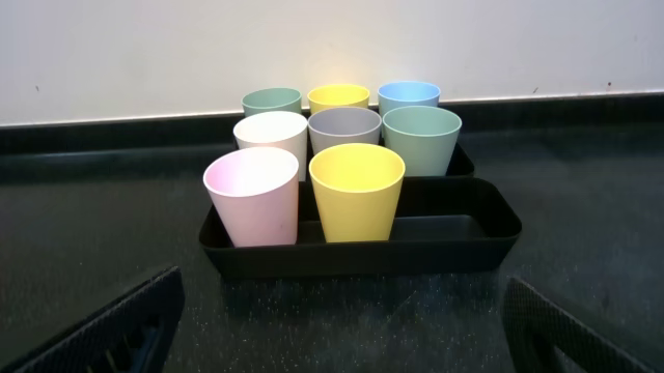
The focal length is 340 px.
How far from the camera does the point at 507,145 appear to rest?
453 millimetres

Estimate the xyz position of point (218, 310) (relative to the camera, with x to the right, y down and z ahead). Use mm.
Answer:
(-84, 97, 265)

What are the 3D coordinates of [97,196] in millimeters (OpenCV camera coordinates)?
(-288, 11, 422)

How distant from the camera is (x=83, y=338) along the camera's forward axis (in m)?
0.062

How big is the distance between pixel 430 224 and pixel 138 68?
17.51 inches

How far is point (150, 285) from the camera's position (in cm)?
8.2

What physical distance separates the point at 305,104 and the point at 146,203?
9.59 inches

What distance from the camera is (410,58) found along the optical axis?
0.444 m

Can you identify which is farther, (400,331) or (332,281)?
(332,281)

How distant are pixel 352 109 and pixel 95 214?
0.320 metres

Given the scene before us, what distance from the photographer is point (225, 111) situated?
1.644 feet

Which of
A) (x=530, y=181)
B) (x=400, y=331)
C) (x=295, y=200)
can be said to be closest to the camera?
(x=400, y=331)

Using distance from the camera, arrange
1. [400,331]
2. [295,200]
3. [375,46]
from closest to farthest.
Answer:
[400,331] → [295,200] → [375,46]

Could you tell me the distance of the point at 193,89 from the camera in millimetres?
486

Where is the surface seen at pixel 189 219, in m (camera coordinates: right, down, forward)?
(-0.149, 0.035, 0.369)

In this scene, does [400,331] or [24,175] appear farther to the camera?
[24,175]

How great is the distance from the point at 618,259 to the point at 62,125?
2.330ft

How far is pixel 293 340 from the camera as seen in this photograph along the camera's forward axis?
239 mm

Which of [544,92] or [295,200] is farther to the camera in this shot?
[544,92]

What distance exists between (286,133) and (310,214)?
0.093 metres

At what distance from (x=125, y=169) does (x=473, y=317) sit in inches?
18.61

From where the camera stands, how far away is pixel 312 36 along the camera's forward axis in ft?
1.417

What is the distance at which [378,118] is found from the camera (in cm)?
35.3
